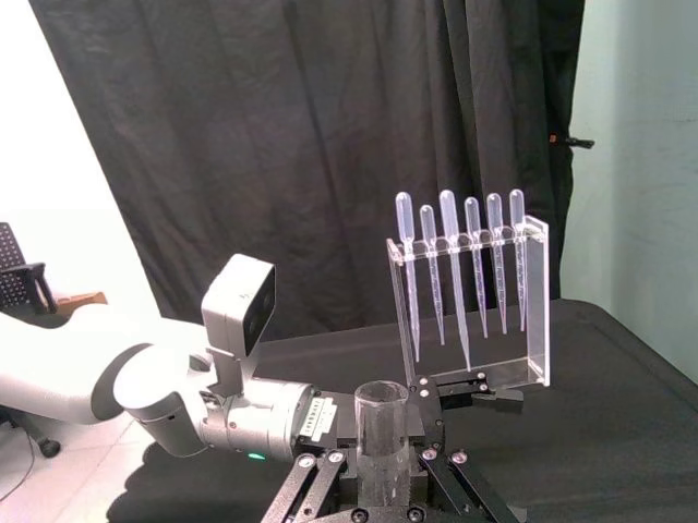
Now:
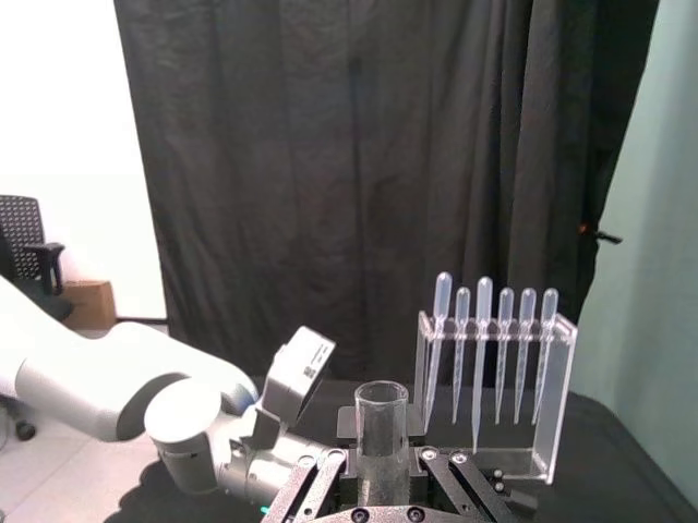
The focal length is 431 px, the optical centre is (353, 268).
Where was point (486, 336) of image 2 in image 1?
[458, 248]
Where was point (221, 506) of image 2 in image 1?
[225, 468]
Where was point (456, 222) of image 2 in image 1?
[424, 156]
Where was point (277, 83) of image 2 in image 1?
[215, 47]
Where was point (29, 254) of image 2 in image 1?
[14, 279]
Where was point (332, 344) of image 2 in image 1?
[268, 265]
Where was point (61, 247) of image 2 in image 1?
[42, 265]
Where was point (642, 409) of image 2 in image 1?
[640, 307]
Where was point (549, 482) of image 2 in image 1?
[547, 384]
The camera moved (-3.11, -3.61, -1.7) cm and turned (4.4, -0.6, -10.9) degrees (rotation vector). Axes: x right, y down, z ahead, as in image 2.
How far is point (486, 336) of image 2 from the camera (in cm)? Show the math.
Same point in image 1: (458, 248)
Lens distortion: small
Corrected for the turn = (458, 248) rotated by (-4.4, 0.6, 10.9) degrees = (462, 302)
Shift in y = 302 - 336 = -34 px
Pixels from centre = 302 - 268 = 34 px
Depth = (focal length * move down - pixels from centre * move ahead) / shift = (431 * (-3.61) - 34 * (-1.7)) / (-34) = (-1555.91 - (-57.8)) / (-34) = -1498.11 / (-34) = 44.1 cm
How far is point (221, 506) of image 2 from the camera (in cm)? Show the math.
Same point in image 1: (225, 468)
Lens distortion: small
Corrected for the turn = (225, 468) rotated by (-4.4, 0.6, 10.9) degrees = (185, 480)
Shift in x = 185 - 221 = -36 px
Pixels from centre = 185 - 353 = -168 px
Depth = (focal length * move right - pixels from centre * move ahead) / shift = (431 * (-3.11) - (-168) * (-1.7)) / (-36) = (-1340.41 - 285.6) / (-36) = -1626.01 / (-36) = 45.2 cm
